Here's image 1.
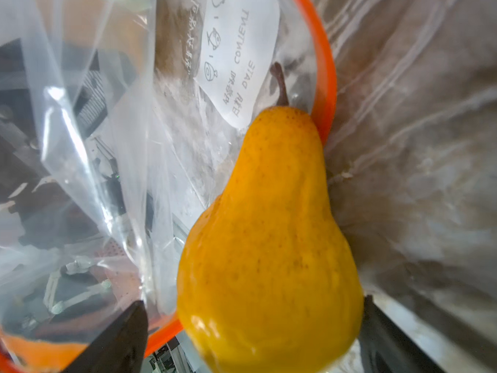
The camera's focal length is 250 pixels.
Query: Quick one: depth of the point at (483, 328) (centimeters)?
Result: 7.8 cm
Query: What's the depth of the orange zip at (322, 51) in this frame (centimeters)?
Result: 8.5 cm
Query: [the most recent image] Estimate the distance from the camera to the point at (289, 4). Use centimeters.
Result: 8.9 cm
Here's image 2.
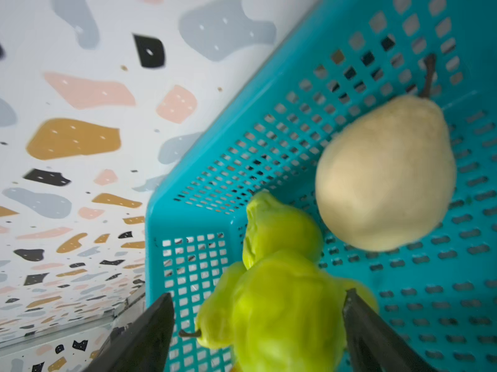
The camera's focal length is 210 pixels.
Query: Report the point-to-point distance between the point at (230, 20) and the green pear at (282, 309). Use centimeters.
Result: 15.2 cm
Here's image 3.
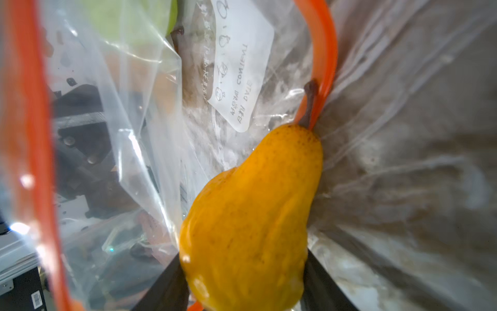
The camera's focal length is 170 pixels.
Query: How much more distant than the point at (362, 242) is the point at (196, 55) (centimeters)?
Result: 6.1 cm
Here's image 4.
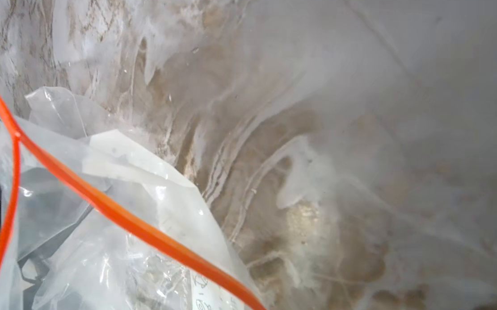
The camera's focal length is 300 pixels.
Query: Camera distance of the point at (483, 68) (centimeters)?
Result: 8.8 cm
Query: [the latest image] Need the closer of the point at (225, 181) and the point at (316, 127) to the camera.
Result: The point at (316, 127)
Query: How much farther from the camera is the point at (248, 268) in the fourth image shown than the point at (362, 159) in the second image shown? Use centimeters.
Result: 4.0 cm
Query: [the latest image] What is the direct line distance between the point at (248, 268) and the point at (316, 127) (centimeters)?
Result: 7.4 cm
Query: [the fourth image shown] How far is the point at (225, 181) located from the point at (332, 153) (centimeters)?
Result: 5.1 cm
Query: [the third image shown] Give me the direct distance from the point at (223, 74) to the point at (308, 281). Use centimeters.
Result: 12.6 cm
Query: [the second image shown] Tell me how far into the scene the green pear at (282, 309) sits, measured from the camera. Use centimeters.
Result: 12.1 cm
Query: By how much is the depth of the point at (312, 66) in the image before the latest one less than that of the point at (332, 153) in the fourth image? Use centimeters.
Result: 3.5 cm
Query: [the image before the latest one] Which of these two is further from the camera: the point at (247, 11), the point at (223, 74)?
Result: The point at (223, 74)
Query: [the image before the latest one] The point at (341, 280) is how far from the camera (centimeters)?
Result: 10.4 cm
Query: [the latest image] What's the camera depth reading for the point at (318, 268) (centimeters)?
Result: 12.7 cm
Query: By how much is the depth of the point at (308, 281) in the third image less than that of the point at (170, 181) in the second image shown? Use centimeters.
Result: 13.5 cm
